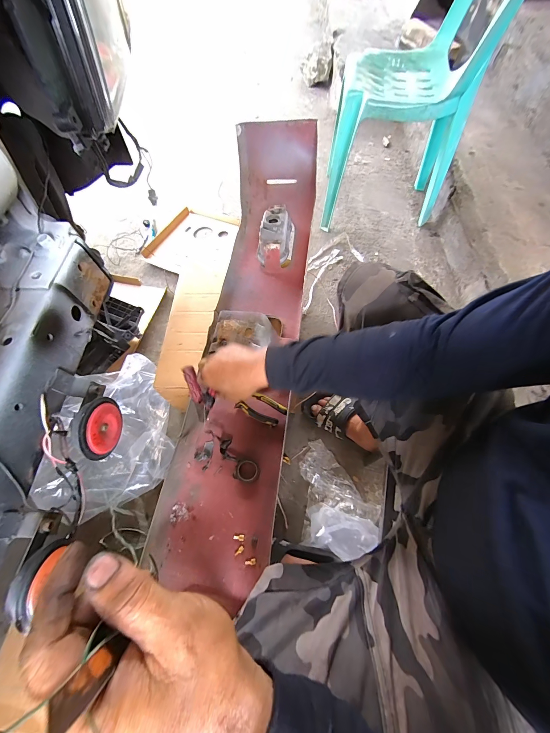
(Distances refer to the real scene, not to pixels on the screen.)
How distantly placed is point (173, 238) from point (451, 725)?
136.6cm

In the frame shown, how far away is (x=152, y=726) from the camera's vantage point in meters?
0.13

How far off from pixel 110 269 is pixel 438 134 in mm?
1266

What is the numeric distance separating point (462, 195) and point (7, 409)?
4.501ft

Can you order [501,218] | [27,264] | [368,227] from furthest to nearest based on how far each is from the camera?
[368,227], [501,218], [27,264]

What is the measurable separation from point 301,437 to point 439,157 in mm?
1135

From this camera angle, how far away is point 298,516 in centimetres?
70.0

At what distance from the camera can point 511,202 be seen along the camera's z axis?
94.5cm

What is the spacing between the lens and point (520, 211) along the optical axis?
36.45 inches

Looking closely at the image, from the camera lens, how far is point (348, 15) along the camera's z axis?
6.018 ft

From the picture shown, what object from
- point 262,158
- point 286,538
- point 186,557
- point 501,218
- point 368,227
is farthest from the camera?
point 368,227

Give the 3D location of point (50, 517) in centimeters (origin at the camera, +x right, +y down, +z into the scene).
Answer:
(-30.1, 20.2, 37.6)

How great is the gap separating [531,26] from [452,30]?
54.5cm

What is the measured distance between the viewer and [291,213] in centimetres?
81.9

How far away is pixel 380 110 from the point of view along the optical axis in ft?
2.66

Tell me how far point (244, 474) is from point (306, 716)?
393 millimetres

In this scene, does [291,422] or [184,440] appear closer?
[184,440]

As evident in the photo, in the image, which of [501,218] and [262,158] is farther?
[501,218]

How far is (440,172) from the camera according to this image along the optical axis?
1081 millimetres

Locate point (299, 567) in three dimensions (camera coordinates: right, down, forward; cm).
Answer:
(3.2, 26.0, 36.2)

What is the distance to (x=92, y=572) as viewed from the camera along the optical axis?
15.3 centimetres

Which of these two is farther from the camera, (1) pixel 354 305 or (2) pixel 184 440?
(2) pixel 184 440

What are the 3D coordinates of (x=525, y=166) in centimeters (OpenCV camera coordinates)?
(93.7, -74.8, 104.9)
